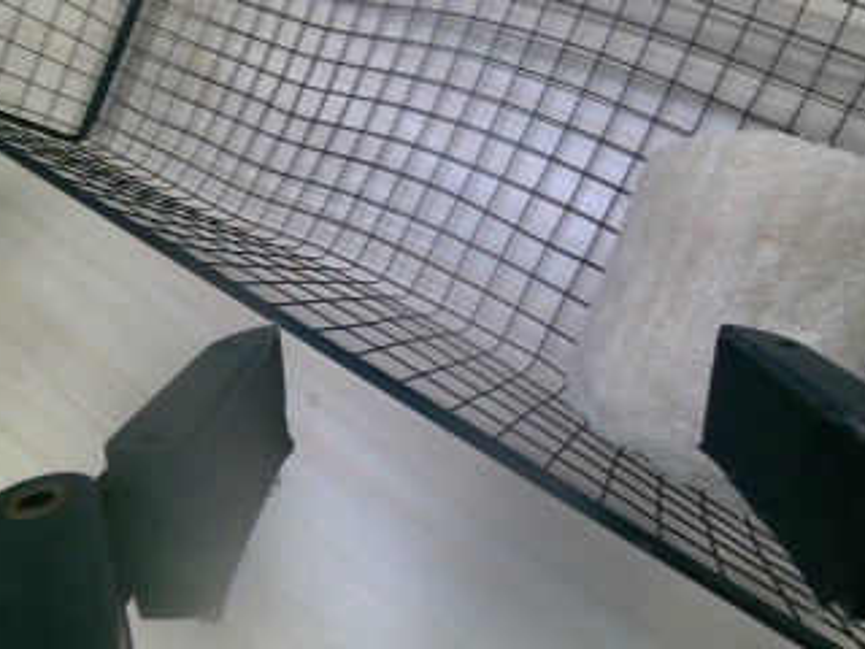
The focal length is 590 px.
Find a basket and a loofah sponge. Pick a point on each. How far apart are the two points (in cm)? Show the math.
Basket: at (374, 155), depth ≈ 23.3 cm
Loofah sponge: at (779, 228), depth ≈ 12.2 cm
Offset across the image ≈ 10.8 cm
Depth offset = 23.3 − 12.2 = 11.1 cm
Straight-line distance = √(offset across the image² + depth offset²) = √(10.8² + 11.1²) = 15.5 cm
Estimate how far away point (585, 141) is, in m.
0.201
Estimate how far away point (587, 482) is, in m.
0.196
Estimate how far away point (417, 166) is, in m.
0.226
